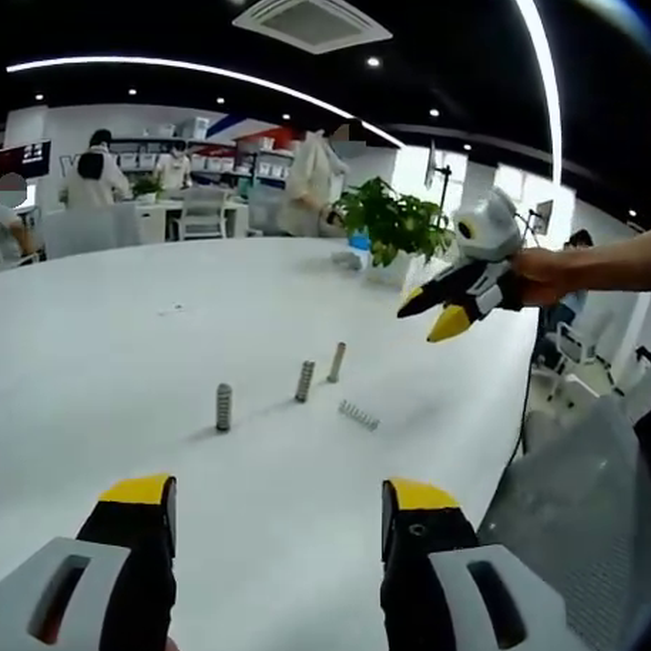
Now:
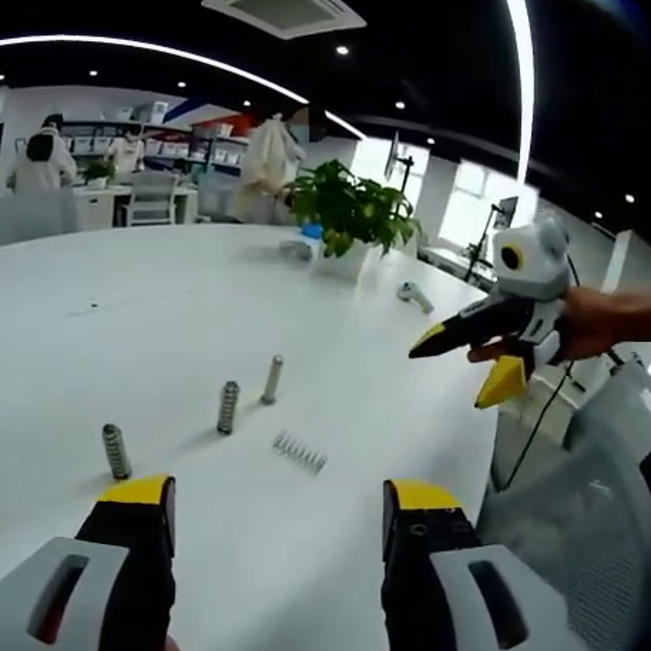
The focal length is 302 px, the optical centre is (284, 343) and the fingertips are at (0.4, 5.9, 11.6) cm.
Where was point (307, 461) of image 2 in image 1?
[364, 423]
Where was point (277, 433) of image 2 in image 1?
[340, 402]
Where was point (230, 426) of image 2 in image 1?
[305, 395]
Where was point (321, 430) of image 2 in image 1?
[374, 401]
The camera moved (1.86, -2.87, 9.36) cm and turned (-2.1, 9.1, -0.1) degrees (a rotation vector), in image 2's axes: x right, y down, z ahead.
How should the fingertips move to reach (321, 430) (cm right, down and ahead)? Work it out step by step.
Same point in image 1: (374, 401)
Lens distortion: small
Without the rotation = (374, 401) rotated by (2.1, -9.1, 0.1) degrees = (323, 388)
Disparity in y = 388 - 430 = -42 px
Pixels from centre = 388 - 343 = 45 px
Depth = (focal length * move down - pixels from centre * move ahead) / disparity = (302 * (-2.87) - 45 * 9.36) / (-42) = (-866.74 - 421.2) / (-42) = -1287.94 / (-42) = 30.7 cm
Right of the camera ≈ 3.9 cm
Down from the camera ≈ 9.2 cm
Offset = (right, down, depth) - fingertips = (3.9, 9.2, 30.7) - (0.4, 5.9, 11.6) = (3.5, 3.3, 19.1) cm
If I closed now, would that point be between the fingertips? no
